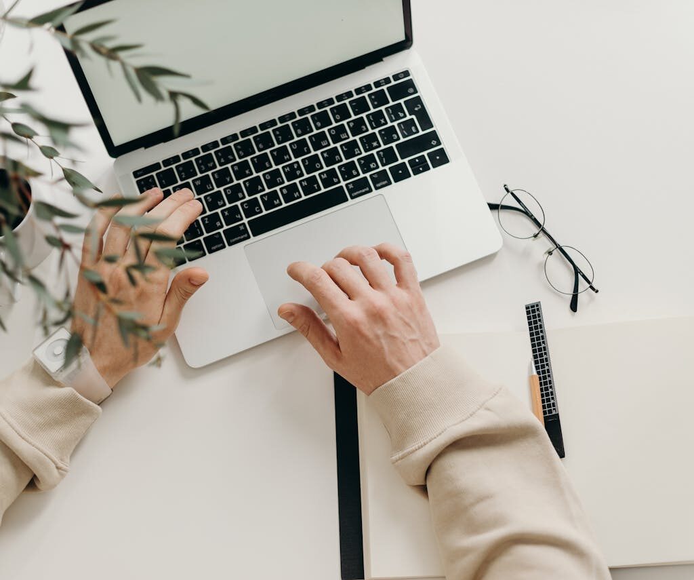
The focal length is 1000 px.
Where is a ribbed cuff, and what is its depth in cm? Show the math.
Position in the image: (430, 401)
Edges: (386, 427), (475, 373)
Apparent size = √((475 − 386)² + (427 − 373)²) = 104 px
Actual size ≈ 8.8 cm
Distance from the camera = focal length × actual size ÷ apparent size = 1000 × 8.8 ÷ 104 = 84.6 cm
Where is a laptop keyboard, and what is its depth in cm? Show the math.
Position in the image: (301, 163)
Edges: (141, 190), (430, 118)
Apparent size = √((430 − 141)² + (190 − 118)²) = 298 px
Actual size ≈ 27.6 cm
Distance from the camera = focal length × actual size ÷ apparent size = 1000 × 27.6 ÷ 298 = 92.6 cm
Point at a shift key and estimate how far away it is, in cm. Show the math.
Position in the image: (418, 144)
Edges: (398, 152), (438, 138)
Apparent size = √((438 − 398)² + (152 − 138)²) = 42 px
Actual size ≈ 4.0 cm
Distance from the camera = focal length × actual size ÷ apparent size = 1000 × 4.0 ÷ 42 = 95.2 cm
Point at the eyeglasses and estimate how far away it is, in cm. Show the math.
Position in the image: (558, 256)
Edges: (503, 185), (596, 292)
Apparent size = √((596 − 503)² + (292 − 185)²) = 142 px
Actual size ≈ 13.3 cm
Distance from the camera = focal length × actual size ÷ apparent size = 1000 × 13.3 ÷ 142 = 93.7 cm
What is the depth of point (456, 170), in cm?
92.8
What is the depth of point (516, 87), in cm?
98.2
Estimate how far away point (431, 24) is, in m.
1.00
